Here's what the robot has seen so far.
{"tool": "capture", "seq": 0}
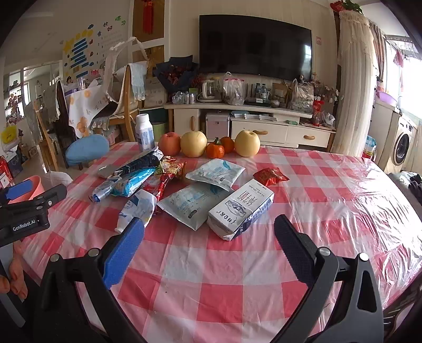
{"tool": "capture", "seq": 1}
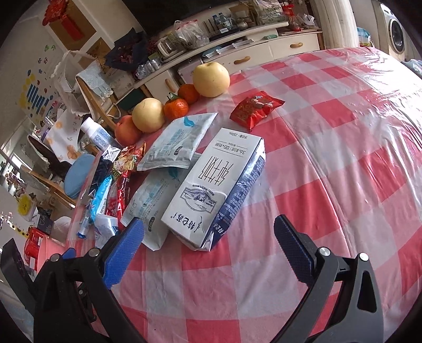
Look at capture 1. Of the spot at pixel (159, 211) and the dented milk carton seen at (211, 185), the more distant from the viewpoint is the spot at pixel (159, 211).
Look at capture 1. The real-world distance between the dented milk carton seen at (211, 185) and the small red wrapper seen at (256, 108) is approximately 0.135 m.
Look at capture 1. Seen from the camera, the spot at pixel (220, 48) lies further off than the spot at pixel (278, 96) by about 0.816 m.
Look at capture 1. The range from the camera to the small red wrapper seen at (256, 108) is 0.213 m.
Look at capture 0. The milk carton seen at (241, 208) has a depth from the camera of 0.260 m.
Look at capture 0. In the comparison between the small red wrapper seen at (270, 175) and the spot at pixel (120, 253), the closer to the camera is the spot at pixel (120, 253).
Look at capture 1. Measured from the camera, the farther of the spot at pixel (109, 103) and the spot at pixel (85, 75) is the spot at pixel (109, 103).
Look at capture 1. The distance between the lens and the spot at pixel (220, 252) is 0.145 m.
